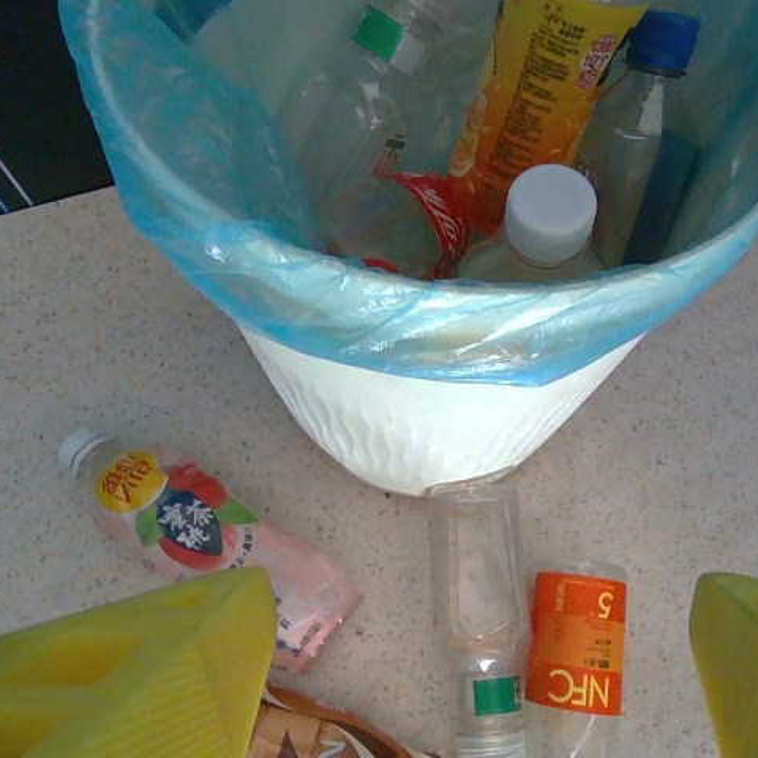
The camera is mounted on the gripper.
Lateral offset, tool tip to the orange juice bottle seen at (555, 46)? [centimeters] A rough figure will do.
right 3 cm

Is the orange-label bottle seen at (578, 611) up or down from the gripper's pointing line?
down

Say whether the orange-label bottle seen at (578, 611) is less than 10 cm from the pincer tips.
no

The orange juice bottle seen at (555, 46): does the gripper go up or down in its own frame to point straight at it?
up

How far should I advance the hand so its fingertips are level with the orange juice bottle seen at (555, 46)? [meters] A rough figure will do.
0.22 m

